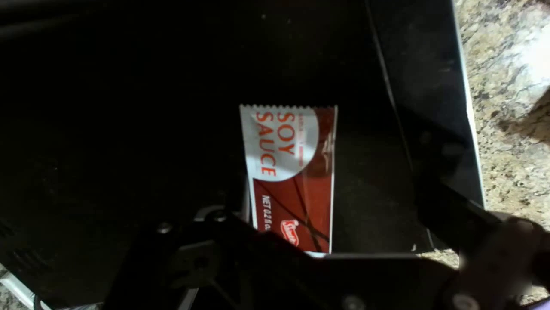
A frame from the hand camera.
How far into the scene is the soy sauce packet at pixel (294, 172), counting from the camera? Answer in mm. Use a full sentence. Relative to the camera, the soy sauce packet at pixel (294, 172) sits at a depth of 155 millimeters.
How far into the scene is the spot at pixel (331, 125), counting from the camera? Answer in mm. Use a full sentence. Relative to the camera, the spot at pixel (331, 125) sits at a depth of 142 millimeters.
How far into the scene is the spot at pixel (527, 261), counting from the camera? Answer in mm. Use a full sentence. Relative to the camera, the spot at pixel (527, 261) sits at a depth of 110 millimeters.
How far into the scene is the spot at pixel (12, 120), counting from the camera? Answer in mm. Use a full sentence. Relative to the camera, the spot at pixel (12, 120) sits at a depth of 171 millimeters.
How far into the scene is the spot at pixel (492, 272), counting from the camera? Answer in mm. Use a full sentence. Relative to the camera, the spot at pixel (492, 272) sits at a depth of 81 millimeters.
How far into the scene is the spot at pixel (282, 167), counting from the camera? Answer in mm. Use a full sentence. Relative to the camera, the spot at pixel (282, 167) sits at a depth of 154 millimeters.
